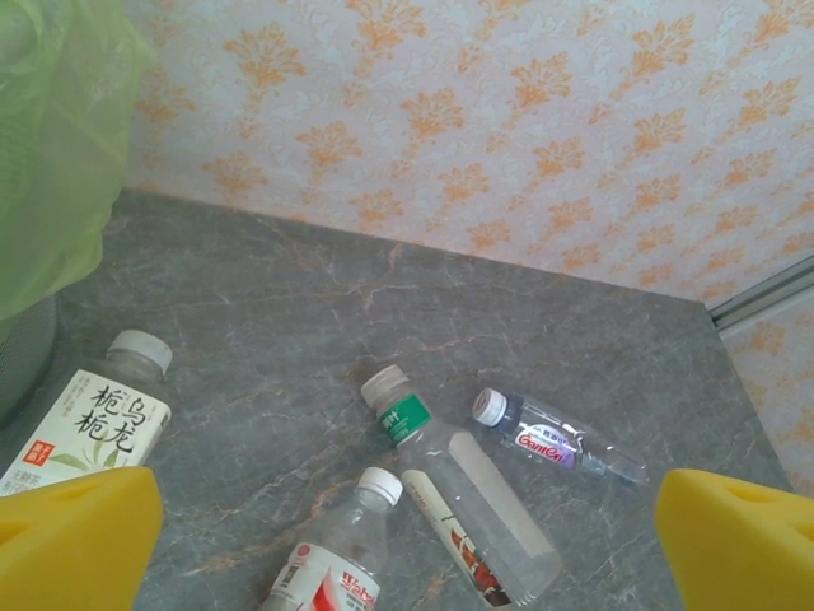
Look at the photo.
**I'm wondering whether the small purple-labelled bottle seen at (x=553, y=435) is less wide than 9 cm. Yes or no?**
Yes.

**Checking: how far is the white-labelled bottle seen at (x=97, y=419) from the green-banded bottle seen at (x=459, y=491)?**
25.3 cm.

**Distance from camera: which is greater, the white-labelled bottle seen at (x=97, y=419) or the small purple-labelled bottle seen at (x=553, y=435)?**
The small purple-labelled bottle.

